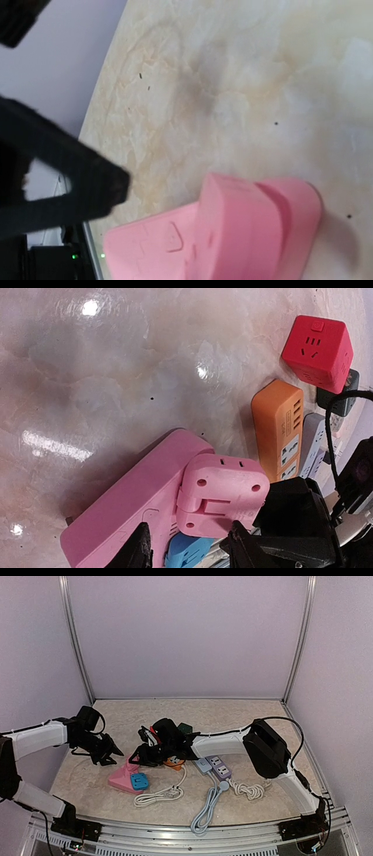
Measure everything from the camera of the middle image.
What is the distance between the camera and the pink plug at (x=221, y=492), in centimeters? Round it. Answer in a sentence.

Measured from the camera, the pink plug at (x=221, y=492) is 12 cm away.

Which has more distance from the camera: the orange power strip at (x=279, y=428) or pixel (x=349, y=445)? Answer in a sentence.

Between the orange power strip at (x=279, y=428) and pixel (x=349, y=445), the one that lies farther from the camera is pixel (x=349, y=445).

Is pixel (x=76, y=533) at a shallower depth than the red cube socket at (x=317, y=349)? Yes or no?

Yes

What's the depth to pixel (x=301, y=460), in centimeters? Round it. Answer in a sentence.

The estimated depth of pixel (x=301, y=460) from the camera is 29 cm.

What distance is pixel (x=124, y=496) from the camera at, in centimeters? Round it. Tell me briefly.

From the lens, pixel (x=124, y=496) is about 13 cm away.

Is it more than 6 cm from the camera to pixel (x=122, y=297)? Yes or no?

Yes

